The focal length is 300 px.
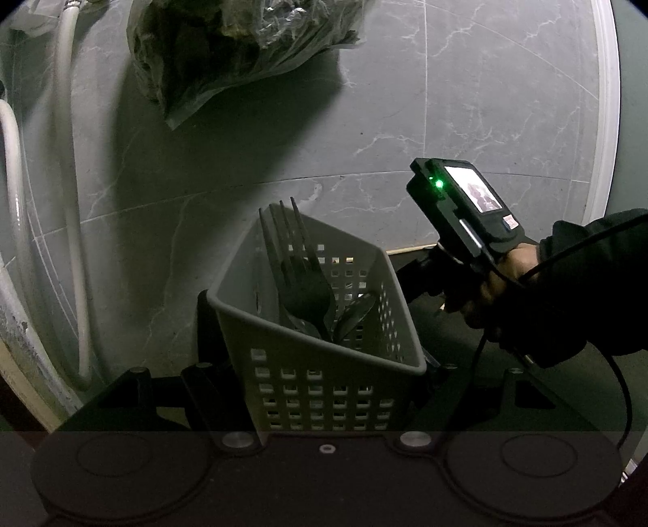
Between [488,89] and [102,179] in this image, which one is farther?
[488,89]

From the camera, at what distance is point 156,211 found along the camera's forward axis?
354mm

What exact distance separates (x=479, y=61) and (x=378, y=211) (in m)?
0.355

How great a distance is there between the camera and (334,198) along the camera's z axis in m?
0.439

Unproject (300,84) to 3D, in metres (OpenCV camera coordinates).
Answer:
(-0.035, -0.253, 0.341)

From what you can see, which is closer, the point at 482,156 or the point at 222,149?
the point at 222,149

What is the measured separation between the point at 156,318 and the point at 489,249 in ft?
1.502

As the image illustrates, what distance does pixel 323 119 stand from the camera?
0.376 m

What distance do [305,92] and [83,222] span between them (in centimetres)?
35.4

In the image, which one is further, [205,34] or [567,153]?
[567,153]

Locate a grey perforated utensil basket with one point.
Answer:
(324, 389)

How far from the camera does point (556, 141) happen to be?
0.555 m

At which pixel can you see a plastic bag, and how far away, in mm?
(235, 49), 186 mm

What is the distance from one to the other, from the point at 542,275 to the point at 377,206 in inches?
13.01

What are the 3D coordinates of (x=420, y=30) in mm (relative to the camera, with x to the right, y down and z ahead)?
(145, -386, 341)

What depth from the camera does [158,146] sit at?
0.316m

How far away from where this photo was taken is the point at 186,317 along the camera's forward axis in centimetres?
44.4

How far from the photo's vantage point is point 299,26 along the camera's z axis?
197mm

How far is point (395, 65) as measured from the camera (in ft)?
1.192
